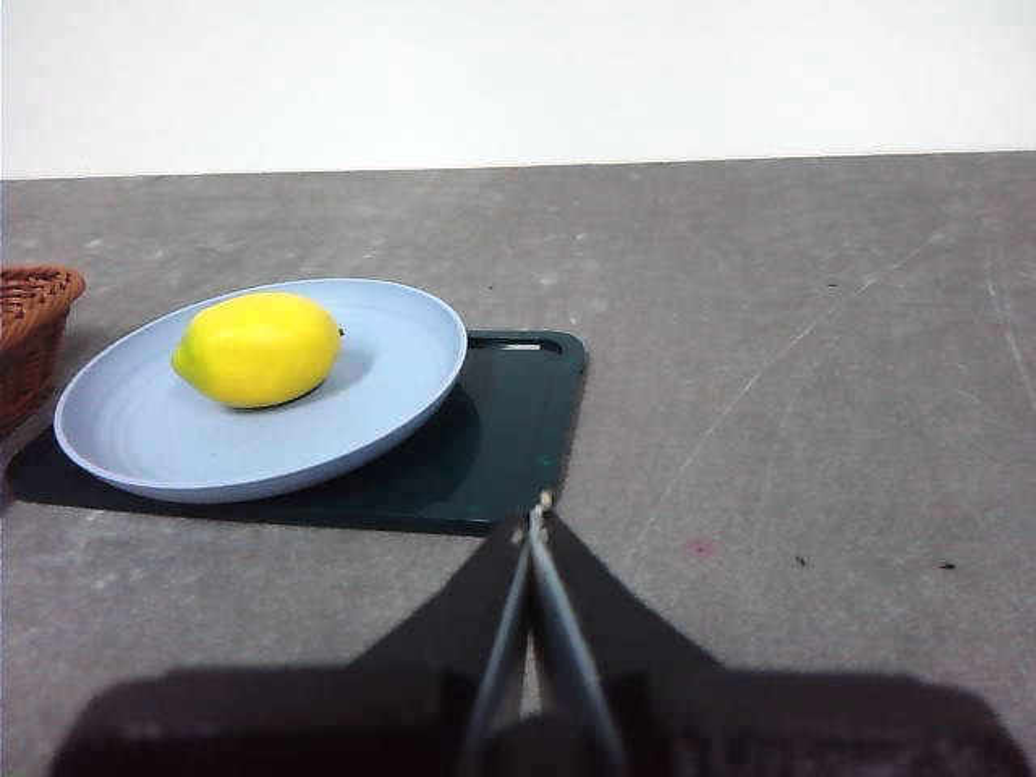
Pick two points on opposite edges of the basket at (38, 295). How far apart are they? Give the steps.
True span: about 7.6 cm
Edge pixels: (42, 266), (42, 402)
Apparent span = 402 - 266 = 136 px
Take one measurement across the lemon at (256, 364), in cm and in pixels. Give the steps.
True span: about 5.6 cm
Edge pixels: (256, 293), (256, 407)
Apparent span = 407 - 293 = 114 px
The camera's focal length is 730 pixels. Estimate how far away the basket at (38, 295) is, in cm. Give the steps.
Depth = focal length * true span / apparent span = 730 * 7.6 / 136 = 40.8 cm
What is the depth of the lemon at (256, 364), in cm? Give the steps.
Depth = focal length * true span / apparent span = 730 * 5.6 / 114 = 35.9 cm
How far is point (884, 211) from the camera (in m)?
0.57
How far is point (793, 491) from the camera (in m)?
0.31
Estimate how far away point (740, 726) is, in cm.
5.3
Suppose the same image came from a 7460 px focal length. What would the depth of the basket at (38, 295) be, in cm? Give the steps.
Depth = focal length * true span / apparent span = 7460 * 7.6 / 136 = 416.9 cm
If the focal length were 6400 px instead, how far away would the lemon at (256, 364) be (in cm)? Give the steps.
Depth = focal length * true span / apparent span = 6400 * 5.6 / 114 = 314.4 cm
